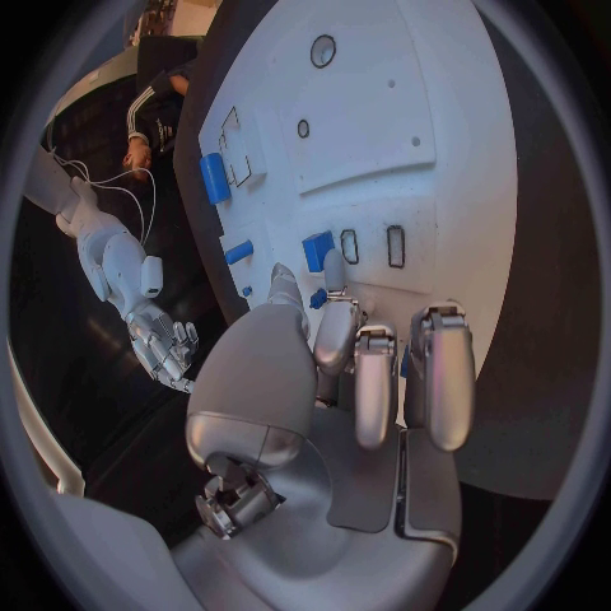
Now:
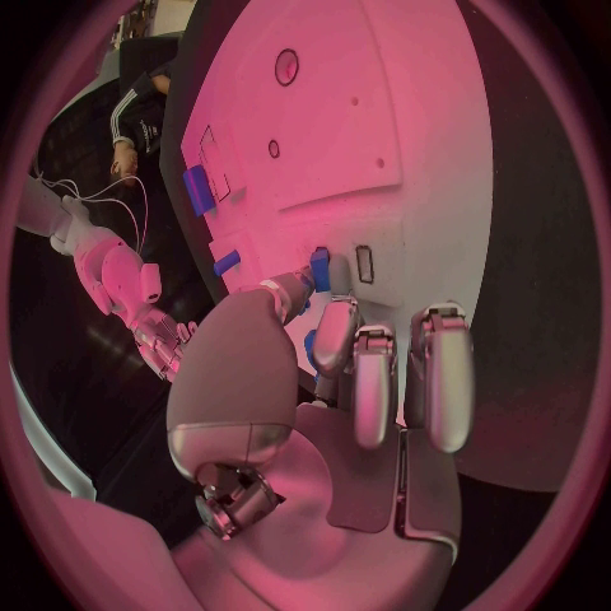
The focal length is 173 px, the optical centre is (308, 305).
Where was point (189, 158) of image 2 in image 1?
[206, 147]
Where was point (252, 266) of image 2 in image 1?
[266, 258]
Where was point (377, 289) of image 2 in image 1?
[407, 274]
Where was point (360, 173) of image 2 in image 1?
[395, 151]
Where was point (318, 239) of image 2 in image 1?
[345, 222]
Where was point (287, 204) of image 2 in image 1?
[312, 185]
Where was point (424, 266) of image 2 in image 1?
[456, 249]
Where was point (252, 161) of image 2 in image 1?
[277, 144]
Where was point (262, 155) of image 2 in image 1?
[290, 136]
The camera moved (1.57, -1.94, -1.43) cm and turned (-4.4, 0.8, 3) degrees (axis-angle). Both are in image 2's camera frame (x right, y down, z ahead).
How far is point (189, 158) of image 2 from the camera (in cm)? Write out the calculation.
In image 1: (206, 147)
Lens distortion: too large to triangulate
Depth by eye: about 21.1 cm
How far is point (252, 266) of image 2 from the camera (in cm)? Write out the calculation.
In image 1: (266, 258)
Lens distortion: too large to triangulate
Depth by eye: about 22.1 cm
